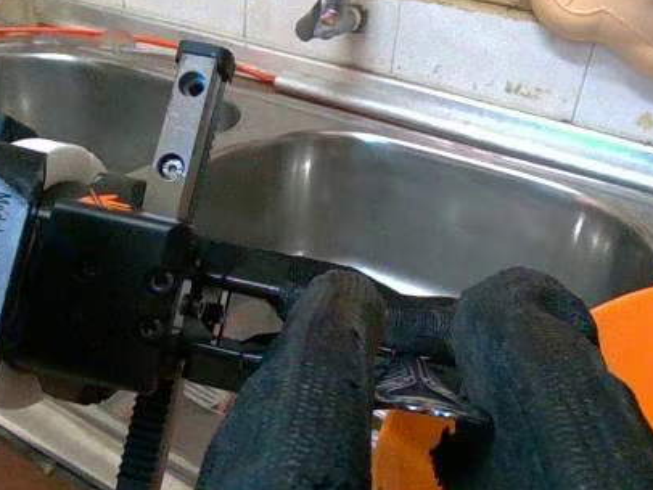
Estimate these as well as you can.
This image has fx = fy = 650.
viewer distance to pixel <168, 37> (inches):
30
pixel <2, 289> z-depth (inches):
4
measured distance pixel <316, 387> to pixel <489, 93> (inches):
23
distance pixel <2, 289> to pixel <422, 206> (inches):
19
